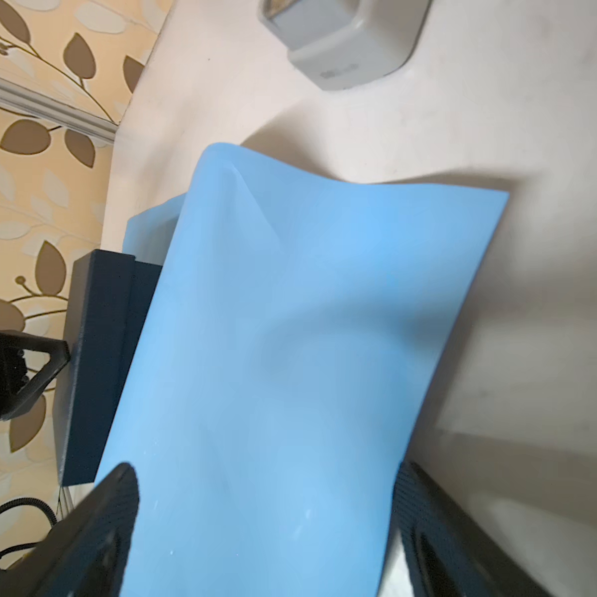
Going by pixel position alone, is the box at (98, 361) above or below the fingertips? Above
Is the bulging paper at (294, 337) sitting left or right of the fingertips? Right
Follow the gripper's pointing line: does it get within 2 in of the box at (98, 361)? No
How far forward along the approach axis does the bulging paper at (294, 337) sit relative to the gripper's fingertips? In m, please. About 0.050 m
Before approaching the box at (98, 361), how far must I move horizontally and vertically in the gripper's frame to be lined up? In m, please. Left by 0.100 m, then down by 0.039 m
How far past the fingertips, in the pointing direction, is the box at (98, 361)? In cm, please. About 10.1 cm
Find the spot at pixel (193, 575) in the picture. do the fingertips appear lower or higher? Higher
